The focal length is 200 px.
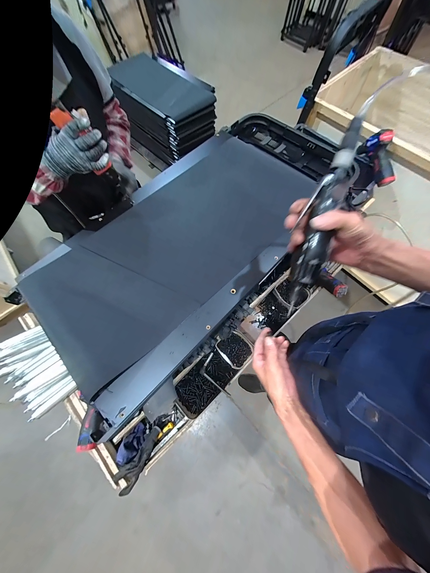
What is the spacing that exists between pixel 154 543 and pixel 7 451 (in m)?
0.976

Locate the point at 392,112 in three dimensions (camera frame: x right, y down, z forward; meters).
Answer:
(1.054, -1.036, 1.171)

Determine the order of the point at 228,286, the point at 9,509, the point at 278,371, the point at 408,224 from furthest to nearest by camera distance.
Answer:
the point at 9,509 → the point at 408,224 → the point at 228,286 → the point at 278,371

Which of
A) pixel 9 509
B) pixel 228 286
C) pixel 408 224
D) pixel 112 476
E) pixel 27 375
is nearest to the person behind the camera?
pixel 228 286

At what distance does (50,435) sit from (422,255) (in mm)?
1820

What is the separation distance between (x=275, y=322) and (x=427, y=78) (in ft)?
5.109

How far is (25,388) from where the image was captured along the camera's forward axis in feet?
2.219

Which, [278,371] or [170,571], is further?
[170,571]

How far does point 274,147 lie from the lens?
779mm

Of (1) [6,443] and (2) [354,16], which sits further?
(1) [6,443]

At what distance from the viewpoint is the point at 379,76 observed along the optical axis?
1.176m

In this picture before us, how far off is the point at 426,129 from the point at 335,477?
1789 millimetres

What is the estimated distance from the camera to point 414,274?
31.8 centimetres

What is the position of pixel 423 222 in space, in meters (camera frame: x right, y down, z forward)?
(1.004, -0.306, 0.947)

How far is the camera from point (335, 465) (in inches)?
12.63

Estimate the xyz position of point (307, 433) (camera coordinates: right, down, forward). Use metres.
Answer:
(0.165, 0.264, 0.353)

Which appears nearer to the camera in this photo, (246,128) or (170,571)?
(246,128)

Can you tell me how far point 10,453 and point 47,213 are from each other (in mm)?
1416

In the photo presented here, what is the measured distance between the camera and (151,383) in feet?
1.441

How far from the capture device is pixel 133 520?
3.527 feet

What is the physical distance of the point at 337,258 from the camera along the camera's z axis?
331 millimetres

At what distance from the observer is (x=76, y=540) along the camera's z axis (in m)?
1.008

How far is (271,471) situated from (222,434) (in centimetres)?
30.5
